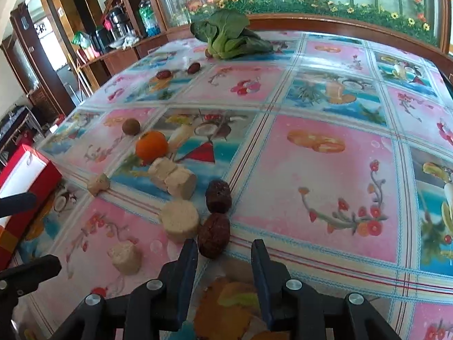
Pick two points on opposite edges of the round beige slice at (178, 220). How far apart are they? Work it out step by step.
Physical size ≈ 2.5 cm
Edge pixels: (163, 228), (197, 212)
Apparent size = √((197 - 163)² + (228 - 212)²) = 38 px
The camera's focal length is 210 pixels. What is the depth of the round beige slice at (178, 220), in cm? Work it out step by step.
Distance = focal length × physical size / apparent size = 210 × 2.5 / 38 = 13.8 cm
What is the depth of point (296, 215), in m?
0.137
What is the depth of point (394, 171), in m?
0.137
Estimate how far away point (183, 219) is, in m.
0.136
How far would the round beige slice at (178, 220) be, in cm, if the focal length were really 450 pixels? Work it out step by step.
Distance = focal length × physical size / apparent size = 450 × 2.5 / 38 = 29.6 cm
